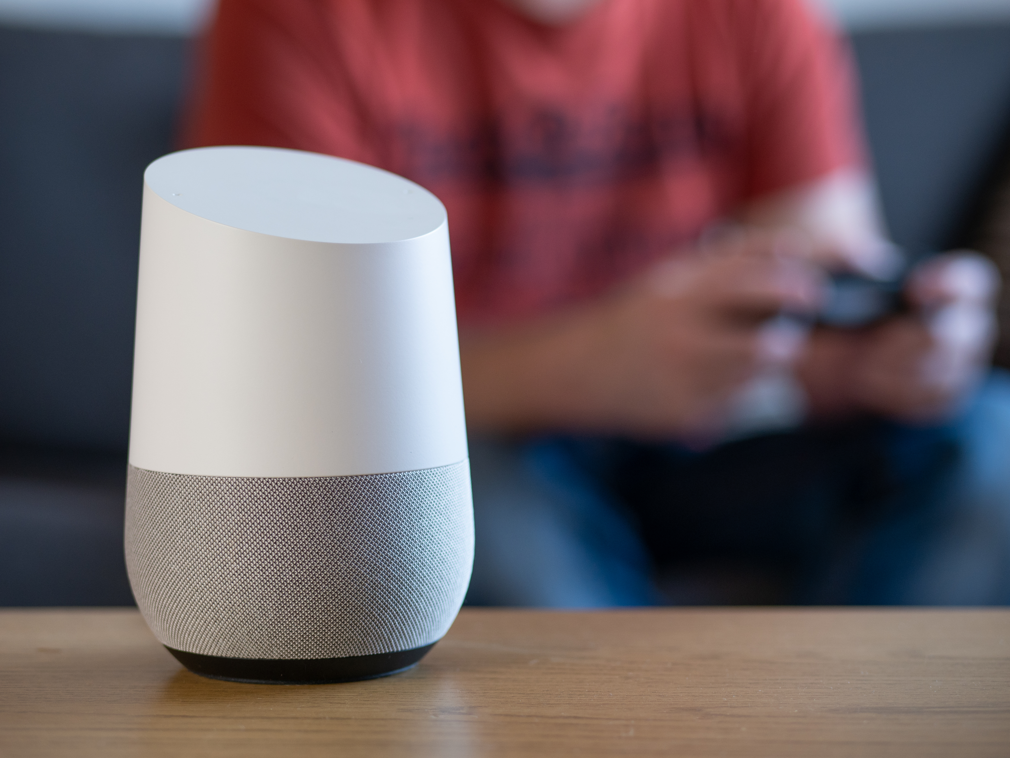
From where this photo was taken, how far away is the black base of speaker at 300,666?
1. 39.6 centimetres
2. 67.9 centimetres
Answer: 1. 39.6 centimetres
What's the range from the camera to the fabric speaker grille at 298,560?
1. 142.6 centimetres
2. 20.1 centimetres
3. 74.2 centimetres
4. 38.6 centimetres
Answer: 4. 38.6 centimetres
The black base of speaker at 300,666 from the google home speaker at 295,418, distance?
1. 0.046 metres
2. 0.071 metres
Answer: 2. 0.071 metres
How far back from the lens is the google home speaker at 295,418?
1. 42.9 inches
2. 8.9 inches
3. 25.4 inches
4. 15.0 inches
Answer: 4. 15.0 inches
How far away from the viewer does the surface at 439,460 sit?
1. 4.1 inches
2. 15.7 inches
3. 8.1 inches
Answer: 2. 15.7 inches
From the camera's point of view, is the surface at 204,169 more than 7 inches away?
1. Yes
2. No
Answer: 1. Yes
